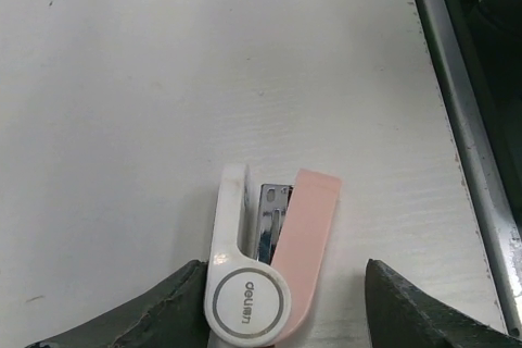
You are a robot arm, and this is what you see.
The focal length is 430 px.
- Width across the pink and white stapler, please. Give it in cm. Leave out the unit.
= 3.4
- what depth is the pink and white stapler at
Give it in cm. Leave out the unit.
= 12.6
